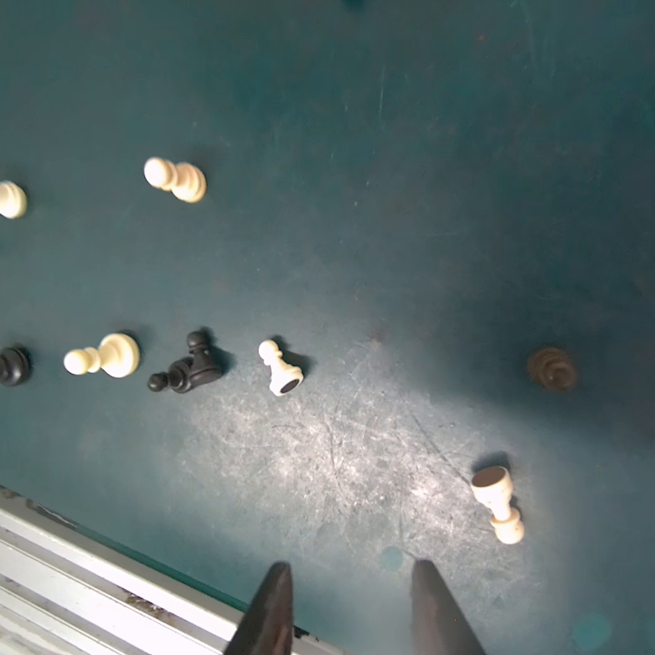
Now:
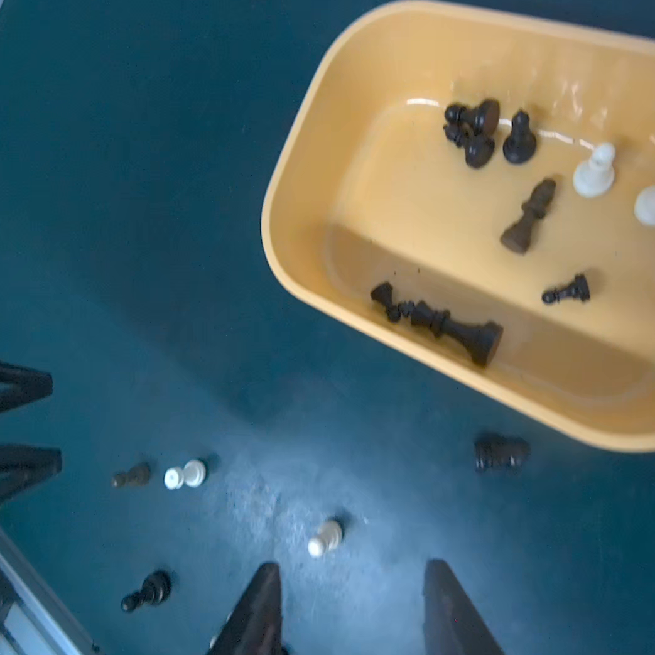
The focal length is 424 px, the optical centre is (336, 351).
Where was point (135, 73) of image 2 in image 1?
out of view
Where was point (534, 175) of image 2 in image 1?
out of view
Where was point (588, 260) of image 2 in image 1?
out of view
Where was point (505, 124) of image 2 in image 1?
out of view
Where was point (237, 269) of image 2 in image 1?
out of view
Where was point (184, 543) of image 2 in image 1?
[34, 294]
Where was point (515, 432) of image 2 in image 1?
out of view
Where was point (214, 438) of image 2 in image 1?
[24, 140]
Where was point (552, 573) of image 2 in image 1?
[481, 65]
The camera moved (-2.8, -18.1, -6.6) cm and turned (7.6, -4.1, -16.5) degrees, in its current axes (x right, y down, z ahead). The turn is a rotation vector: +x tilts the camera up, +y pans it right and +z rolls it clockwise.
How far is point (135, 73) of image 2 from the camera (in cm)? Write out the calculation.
Match in image 1: out of view, so can't triangulate
Estimated depth ≈ 39.5 cm
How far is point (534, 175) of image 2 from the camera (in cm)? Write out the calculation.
Match in image 1: out of view, so can't triangulate
Estimated depth ≈ 26.7 cm
